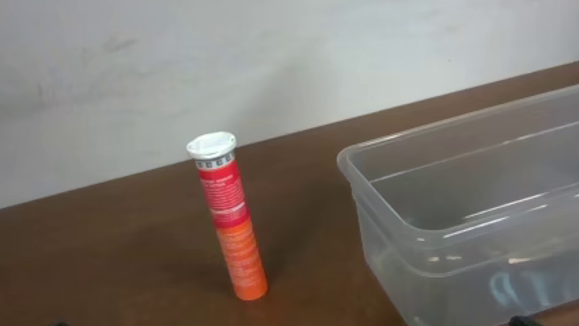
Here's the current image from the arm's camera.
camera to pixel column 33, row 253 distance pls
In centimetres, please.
about 48.1 cm
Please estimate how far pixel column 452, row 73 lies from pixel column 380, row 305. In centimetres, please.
about 46.6 cm
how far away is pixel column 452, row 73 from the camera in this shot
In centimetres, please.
about 67.9 cm
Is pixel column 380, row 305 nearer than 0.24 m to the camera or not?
nope
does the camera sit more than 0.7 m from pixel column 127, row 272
nope
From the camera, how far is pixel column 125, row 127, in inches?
about 23.7 in
